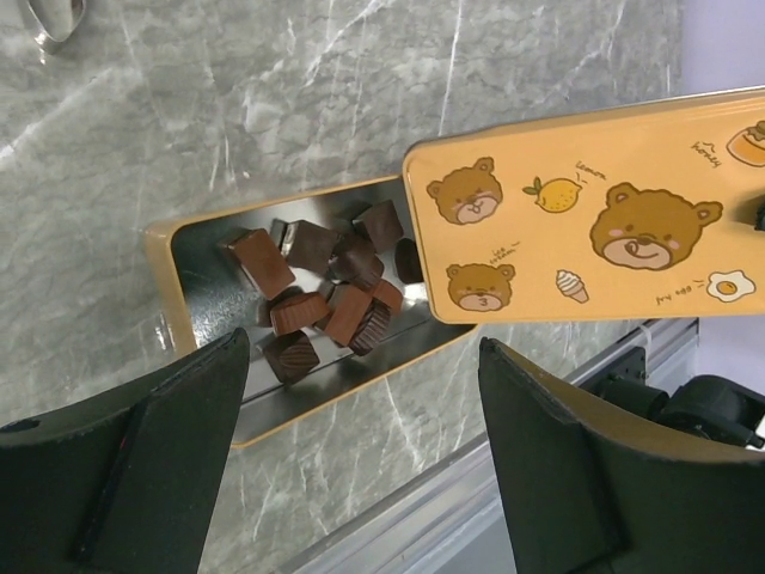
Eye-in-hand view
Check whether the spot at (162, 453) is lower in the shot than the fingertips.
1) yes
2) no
1)
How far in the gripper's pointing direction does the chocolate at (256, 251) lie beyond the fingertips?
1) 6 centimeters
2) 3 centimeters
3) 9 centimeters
3)
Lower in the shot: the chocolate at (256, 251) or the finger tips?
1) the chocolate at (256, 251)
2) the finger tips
2)
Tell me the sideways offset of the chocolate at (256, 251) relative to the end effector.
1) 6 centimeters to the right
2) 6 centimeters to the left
2)
